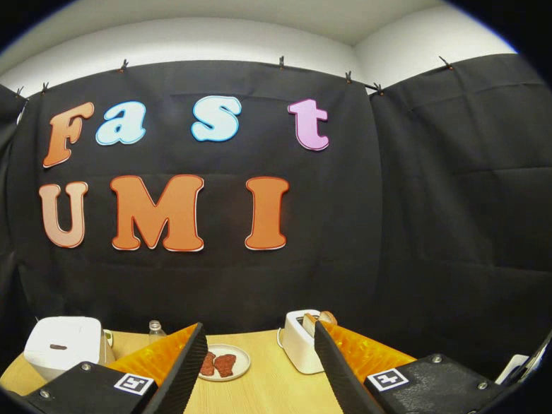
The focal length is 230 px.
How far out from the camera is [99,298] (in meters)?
0.640

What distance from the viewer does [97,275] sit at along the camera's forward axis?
64.6cm

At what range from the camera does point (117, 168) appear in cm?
68.9

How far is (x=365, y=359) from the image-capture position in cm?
8.2

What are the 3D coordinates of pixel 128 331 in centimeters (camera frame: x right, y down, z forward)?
(-61.5, 59.0, 66.4)

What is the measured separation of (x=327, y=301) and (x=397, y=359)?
93.3 cm

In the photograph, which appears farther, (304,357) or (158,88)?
(158,88)

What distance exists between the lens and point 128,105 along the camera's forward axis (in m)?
0.703

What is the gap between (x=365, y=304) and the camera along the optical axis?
3.129 ft

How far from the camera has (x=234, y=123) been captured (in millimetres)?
816

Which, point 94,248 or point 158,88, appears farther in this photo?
point 158,88

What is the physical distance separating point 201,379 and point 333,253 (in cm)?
73.3

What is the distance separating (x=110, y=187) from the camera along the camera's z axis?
0.678 meters

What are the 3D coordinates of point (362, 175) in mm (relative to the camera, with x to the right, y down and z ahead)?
(392, -165, 961)

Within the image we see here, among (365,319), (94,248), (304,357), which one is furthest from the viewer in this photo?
(365,319)

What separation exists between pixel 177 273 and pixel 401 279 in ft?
2.938

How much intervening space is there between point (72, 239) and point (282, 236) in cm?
86.9

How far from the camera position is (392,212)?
2.992 feet

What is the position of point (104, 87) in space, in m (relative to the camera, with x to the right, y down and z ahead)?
(-0.758, -0.660, 0.665)

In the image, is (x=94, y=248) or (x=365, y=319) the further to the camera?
(x=365, y=319)

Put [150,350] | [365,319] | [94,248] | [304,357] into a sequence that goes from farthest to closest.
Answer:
1. [365,319]
2. [94,248]
3. [304,357]
4. [150,350]

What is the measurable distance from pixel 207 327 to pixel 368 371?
88.8 cm

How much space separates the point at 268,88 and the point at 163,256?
889 mm
